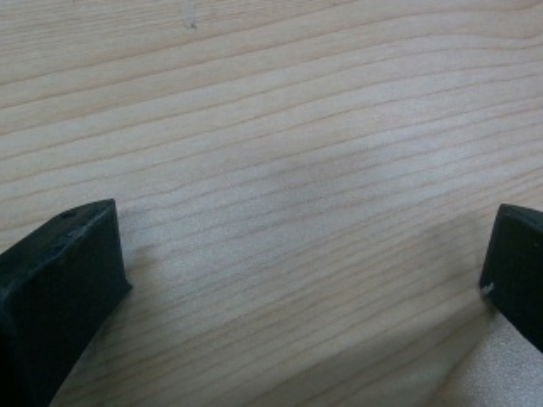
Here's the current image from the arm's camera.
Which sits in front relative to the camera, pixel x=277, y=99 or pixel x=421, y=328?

Pixel x=421, y=328.

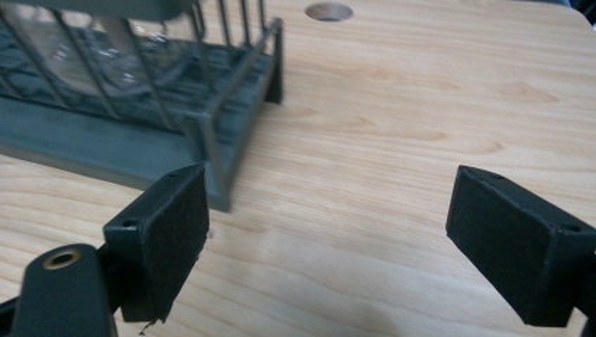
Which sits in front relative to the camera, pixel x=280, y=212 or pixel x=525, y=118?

Pixel x=280, y=212.

